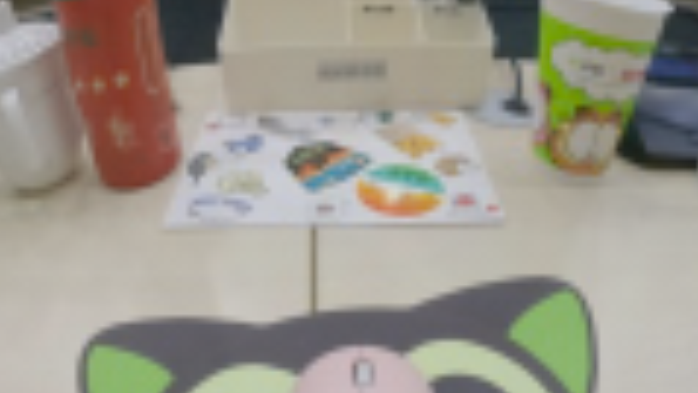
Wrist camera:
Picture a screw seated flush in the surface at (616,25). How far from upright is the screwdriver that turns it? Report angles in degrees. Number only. 88
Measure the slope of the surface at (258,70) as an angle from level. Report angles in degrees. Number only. 84
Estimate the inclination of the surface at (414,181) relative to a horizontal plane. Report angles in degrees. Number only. 1
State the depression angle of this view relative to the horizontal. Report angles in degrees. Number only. 37
